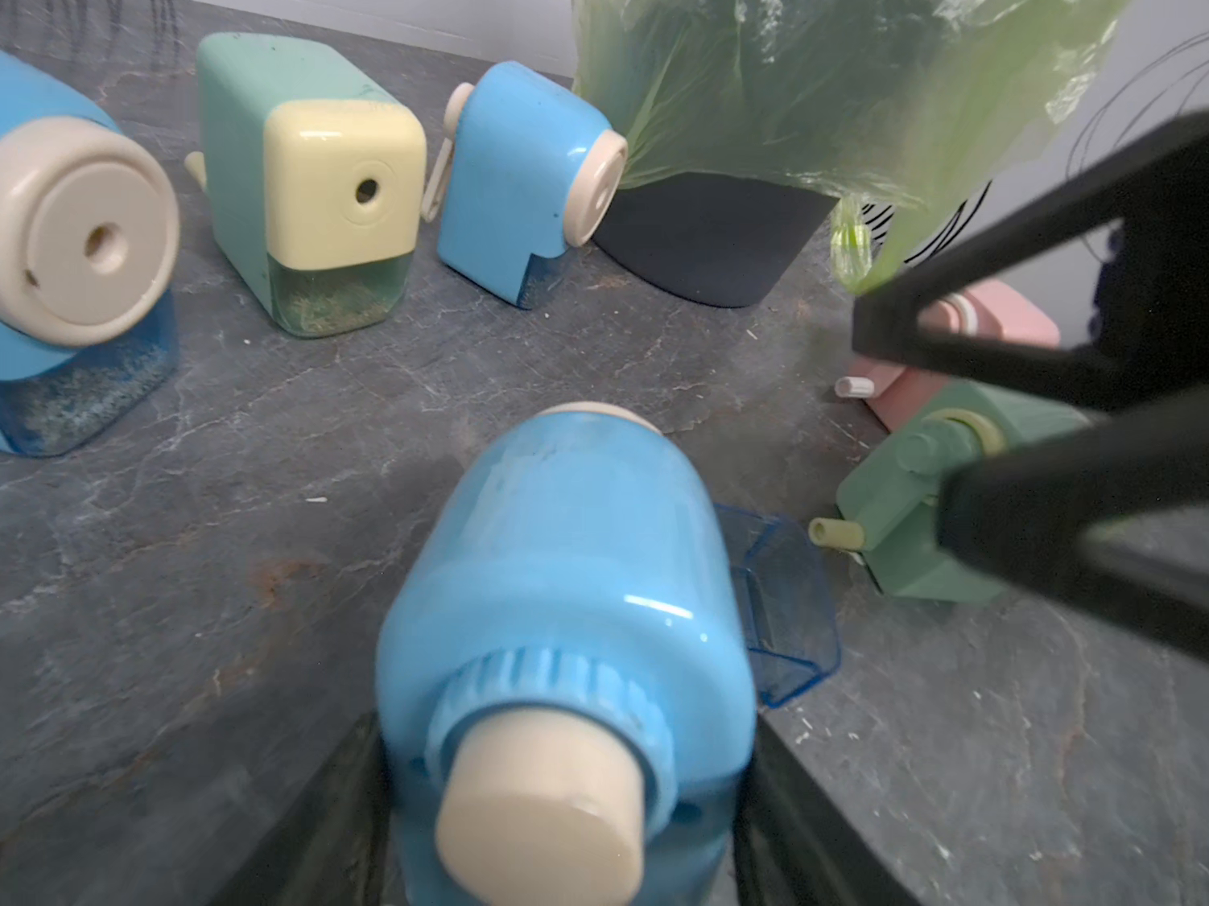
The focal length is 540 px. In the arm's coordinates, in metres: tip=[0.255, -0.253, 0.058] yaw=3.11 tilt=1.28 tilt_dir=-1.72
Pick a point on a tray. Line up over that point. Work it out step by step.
Tray: pixel (786, 608)
Spot straight below the gripper: (554, 733)
Offset right in the picture: about 0.115 m
Offset up in the picture: about 0.069 m
Picture right, in the arm's axes = (cos(yaw), sin(yaw)) = (cos(3.11), sin(3.11)) = (-1.000, 0.032)
Picture up, in the arm's axes = (-sin(yaw), cos(yaw)) = (-0.032, -1.000)
Move = offset right * picture right + offset up * picture up = 0.115 * (-1.000, 0.032) + 0.069 * (-0.032, -1.000) = (-0.117, -0.065) m
Goal = tip + move = (0.255, -0.253) + (-0.117, -0.065) = (0.138, -0.318) m
Length of the move = sqrt((-0.117)^2 + (-0.065)^2) = 0.134 m
Lined up before moving (within 0.02 m)? 0.134 >= 0.02, so no
